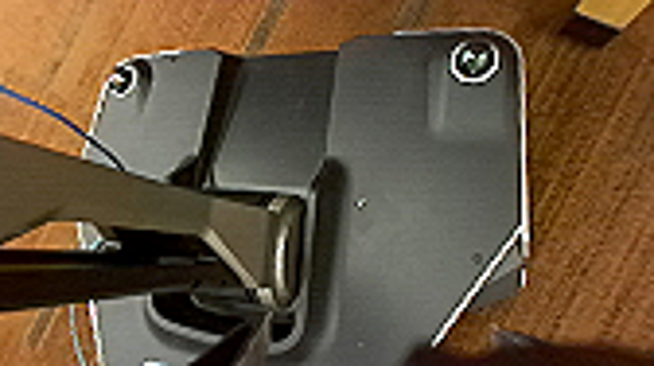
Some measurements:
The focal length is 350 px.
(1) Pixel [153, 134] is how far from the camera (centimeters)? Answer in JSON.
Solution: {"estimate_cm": 52.9}
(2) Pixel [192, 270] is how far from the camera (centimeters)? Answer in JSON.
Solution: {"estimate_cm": 33.5}
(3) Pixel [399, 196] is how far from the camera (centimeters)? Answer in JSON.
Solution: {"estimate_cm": 39.4}
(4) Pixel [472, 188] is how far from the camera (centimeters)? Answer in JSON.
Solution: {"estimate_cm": 37.7}
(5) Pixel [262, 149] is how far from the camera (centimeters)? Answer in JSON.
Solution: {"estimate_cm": 49.3}
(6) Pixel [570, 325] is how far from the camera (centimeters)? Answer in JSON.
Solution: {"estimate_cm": 58.3}
